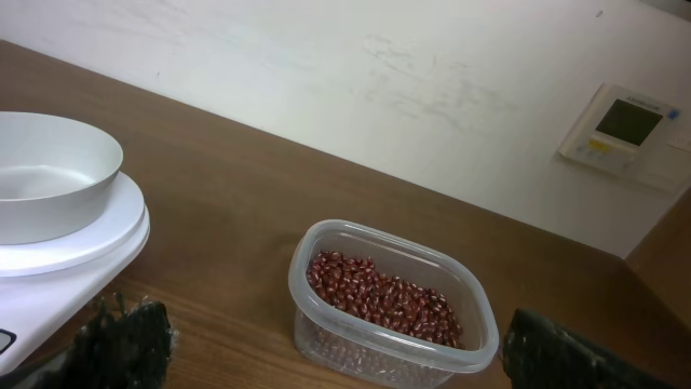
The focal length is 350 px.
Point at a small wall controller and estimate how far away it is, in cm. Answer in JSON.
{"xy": [626, 121], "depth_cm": 54.4}
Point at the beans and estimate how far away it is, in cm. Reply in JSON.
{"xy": [380, 299], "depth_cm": 28.8}
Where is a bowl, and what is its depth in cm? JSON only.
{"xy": [49, 174], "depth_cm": 29.0}
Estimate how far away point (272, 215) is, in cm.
41.7
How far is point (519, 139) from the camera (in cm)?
58.4
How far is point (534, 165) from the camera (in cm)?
60.2
